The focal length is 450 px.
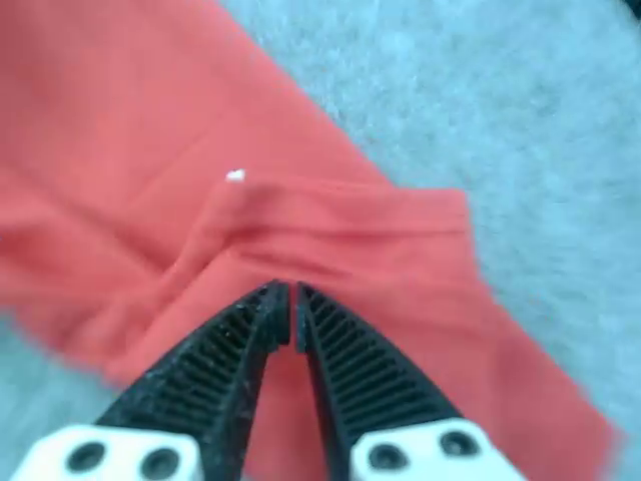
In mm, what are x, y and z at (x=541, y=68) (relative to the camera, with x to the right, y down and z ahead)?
(103, -77, 209)

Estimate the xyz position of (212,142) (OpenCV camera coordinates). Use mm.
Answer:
(-37, -33, 163)

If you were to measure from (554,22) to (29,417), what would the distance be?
265mm

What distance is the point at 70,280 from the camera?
0.472ft

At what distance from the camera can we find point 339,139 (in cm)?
17.5

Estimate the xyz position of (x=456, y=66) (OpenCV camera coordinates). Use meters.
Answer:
(0.060, -0.073, 0.197)

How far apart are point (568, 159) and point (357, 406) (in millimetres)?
174

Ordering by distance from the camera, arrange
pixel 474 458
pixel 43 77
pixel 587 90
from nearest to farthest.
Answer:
pixel 474 458 < pixel 43 77 < pixel 587 90

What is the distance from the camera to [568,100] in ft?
0.692

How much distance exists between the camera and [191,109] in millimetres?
163

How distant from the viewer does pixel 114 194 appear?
0.152 metres

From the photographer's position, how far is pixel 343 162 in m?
0.173

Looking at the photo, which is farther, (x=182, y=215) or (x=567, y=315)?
(x=567, y=315)

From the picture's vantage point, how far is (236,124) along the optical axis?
16.5 centimetres

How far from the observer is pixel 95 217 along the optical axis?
0.490ft

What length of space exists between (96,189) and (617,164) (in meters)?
0.224

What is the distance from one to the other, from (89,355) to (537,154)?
19.4cm

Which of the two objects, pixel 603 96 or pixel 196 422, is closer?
pixel 196 422

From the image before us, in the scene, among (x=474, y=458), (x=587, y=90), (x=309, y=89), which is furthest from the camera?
(x=587, y=90)

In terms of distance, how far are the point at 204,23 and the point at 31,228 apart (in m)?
0.093

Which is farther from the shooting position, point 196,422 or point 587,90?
point 587,90

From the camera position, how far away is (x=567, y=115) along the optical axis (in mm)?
210

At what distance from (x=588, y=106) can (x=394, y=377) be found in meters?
0.186
